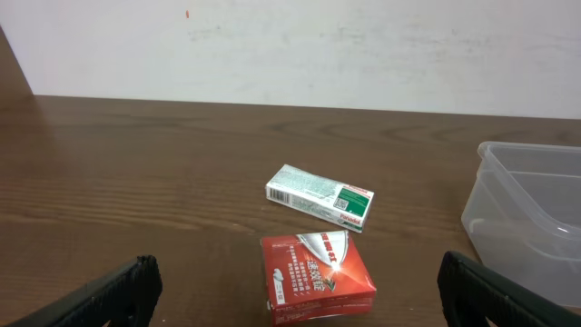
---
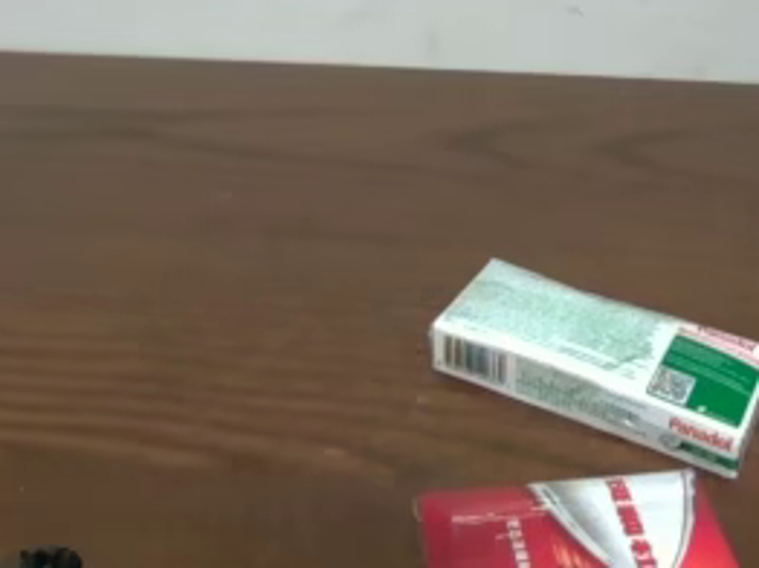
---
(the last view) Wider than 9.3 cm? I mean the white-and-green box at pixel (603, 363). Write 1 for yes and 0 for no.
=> 0
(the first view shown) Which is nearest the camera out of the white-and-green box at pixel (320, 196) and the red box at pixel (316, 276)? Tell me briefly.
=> The red box, it seems.
